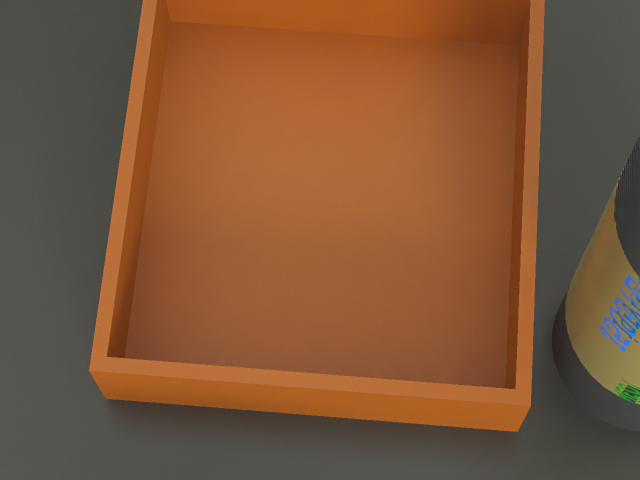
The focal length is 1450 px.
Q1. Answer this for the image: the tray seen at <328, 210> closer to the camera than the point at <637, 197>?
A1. No

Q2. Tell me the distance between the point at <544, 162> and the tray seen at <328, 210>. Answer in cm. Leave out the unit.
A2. 10.1

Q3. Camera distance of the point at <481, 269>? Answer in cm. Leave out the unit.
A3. 63.5

